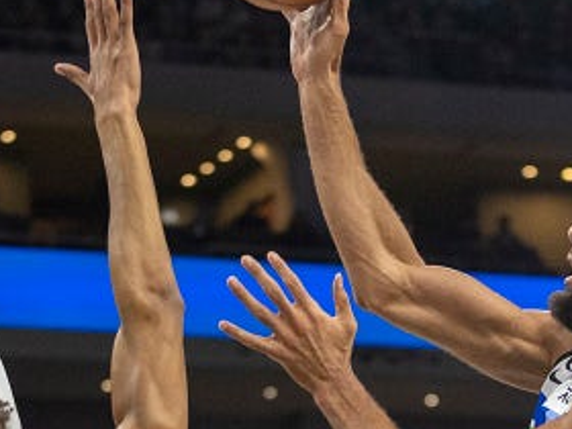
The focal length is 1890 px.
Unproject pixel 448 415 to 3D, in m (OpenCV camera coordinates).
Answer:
(2.06, 2.56, 23.98)

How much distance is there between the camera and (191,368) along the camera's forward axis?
787 inches

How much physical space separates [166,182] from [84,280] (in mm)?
4843

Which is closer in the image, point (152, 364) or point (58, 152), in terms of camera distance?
point (152, 364)

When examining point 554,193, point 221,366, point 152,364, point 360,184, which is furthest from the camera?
point 554,193

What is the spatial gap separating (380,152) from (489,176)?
1830 millimetres

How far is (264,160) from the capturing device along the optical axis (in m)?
22.8

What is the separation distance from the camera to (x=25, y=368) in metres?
20.4

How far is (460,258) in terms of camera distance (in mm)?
20458

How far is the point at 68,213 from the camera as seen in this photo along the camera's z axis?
24822 millimetres

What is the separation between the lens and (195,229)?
19.7 m

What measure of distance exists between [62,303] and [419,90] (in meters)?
5.13

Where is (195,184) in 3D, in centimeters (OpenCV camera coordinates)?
(-116, -38, 2410)

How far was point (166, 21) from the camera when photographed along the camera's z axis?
2126 centimetres

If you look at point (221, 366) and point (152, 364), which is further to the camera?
point (221, 366)

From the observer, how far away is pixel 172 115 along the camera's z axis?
21.4 meters

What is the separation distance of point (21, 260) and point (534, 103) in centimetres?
645

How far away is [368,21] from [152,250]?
18467 millimetres

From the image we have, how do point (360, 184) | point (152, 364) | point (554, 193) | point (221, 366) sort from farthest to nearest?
point (554, 193) → point (221, 366) → point (360, 184) → point (152, 364)

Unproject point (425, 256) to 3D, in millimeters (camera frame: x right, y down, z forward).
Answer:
(1478, 442, 19963)

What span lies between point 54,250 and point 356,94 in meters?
4.37

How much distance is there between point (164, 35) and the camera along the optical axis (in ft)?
69.3
